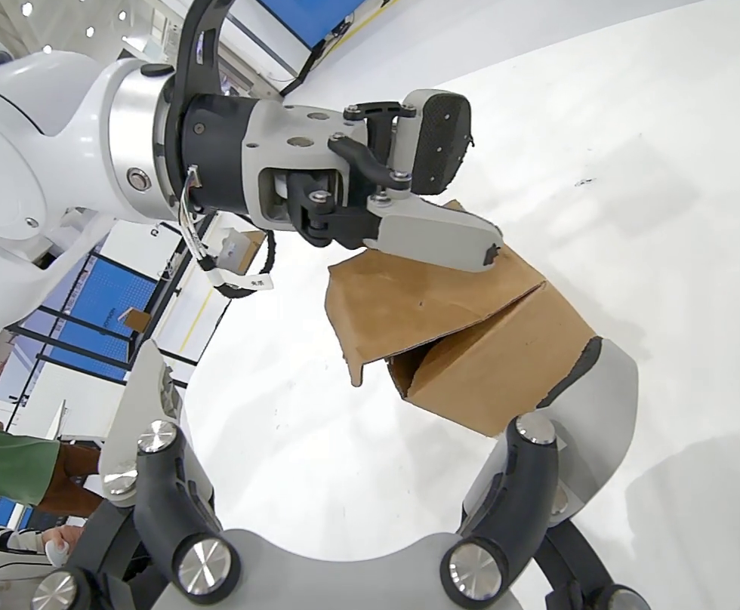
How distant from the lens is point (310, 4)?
310.3 cm

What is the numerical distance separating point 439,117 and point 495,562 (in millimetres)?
215

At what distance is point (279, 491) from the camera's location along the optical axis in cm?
33.3

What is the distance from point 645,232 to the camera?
0.20 meters

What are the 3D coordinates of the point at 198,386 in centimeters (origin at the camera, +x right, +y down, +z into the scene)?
(-31.3, 14.8, 63.2)

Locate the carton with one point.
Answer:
[491,355]

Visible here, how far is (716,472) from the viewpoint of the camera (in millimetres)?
134

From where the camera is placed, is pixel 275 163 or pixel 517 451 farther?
pixel 275 163

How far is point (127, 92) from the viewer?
0.16 meters

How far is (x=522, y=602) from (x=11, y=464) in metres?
2.30

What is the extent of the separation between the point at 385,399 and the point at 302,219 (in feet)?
0.59

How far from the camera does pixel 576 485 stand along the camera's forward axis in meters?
0.08

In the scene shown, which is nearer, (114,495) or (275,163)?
(114,495)

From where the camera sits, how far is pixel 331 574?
0.05 m

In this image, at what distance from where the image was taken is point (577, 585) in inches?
2.79

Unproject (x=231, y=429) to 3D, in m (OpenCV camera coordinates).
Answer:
(-0.189, 0.165, 0.467)

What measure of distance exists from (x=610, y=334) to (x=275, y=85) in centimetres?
447.1

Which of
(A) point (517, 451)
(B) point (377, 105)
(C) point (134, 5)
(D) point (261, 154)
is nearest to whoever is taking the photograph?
(A) point (517, 451)
